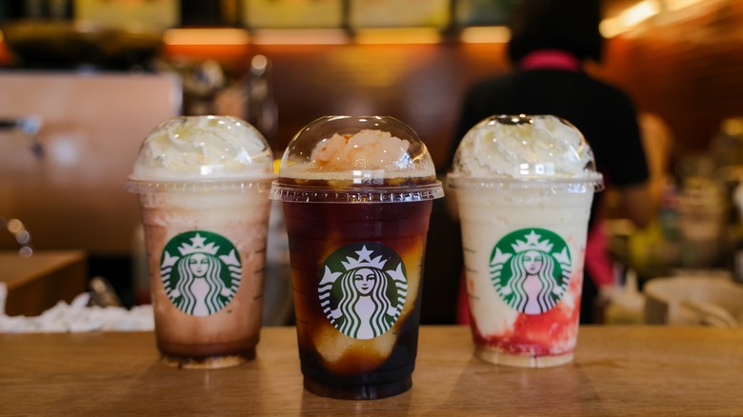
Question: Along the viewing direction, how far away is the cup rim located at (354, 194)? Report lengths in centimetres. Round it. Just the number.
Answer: 63

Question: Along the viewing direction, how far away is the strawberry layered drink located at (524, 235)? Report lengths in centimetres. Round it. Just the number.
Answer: 70

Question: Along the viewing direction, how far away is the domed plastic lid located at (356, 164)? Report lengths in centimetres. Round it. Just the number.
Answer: 64

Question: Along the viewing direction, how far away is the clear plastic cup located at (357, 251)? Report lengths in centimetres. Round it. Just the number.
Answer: 63

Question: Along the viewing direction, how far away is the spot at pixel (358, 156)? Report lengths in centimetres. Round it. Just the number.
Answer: 64

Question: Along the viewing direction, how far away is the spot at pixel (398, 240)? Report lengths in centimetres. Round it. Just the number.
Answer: 64

